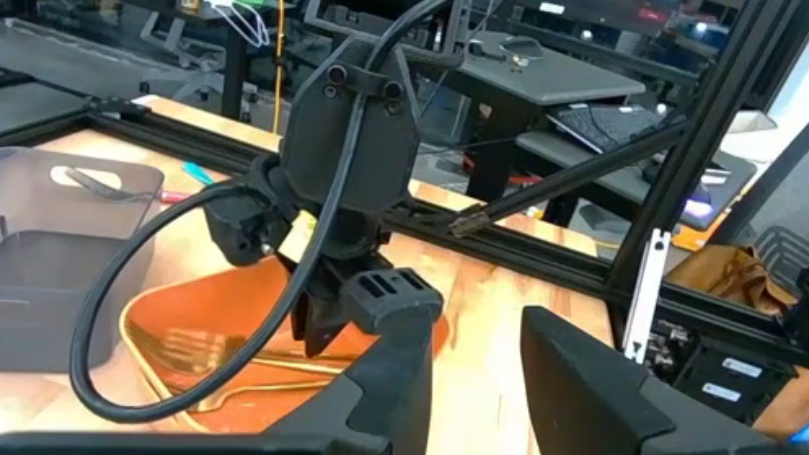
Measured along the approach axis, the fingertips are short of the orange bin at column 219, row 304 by 25.8 cm.
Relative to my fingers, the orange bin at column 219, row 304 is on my left.
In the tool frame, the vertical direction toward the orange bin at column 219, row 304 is down.
